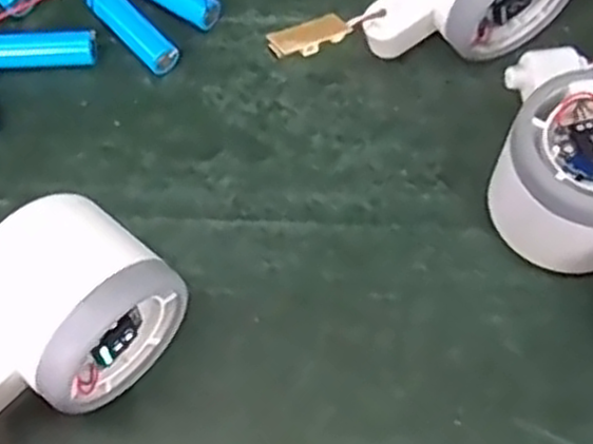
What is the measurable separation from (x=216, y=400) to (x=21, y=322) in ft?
0.244

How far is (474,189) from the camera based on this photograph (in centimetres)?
32.4

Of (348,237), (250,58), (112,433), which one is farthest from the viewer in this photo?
(250,58)

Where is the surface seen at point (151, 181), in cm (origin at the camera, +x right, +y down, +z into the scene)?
(-6.0, -1.7, 32.8)

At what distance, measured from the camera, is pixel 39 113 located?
345 millimetres

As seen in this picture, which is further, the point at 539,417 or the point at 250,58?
the point at 250,58

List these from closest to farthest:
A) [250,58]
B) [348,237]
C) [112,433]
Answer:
[112,433], [348,237], [250,58]

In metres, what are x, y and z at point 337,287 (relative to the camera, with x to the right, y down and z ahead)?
(0.016, 0.025, 0.307)

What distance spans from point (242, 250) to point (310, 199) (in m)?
0.035

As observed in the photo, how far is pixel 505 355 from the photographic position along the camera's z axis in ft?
0.960

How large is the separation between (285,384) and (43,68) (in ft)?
0.584

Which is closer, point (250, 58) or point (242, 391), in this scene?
point (242, 391)

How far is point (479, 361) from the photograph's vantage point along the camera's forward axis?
292 mm

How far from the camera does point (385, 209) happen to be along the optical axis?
12.64 inches

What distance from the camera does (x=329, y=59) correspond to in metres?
0.354

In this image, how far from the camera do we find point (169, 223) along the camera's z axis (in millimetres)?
319

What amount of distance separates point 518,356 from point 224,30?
189 millimetres

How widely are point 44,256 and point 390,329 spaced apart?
0.128m

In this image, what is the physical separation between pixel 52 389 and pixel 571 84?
203 millimetres

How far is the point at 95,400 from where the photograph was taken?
275 millimetres

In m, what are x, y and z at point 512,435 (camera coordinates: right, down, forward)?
(0.075, 0.075, 0.280)

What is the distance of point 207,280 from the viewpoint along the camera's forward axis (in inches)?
12.01
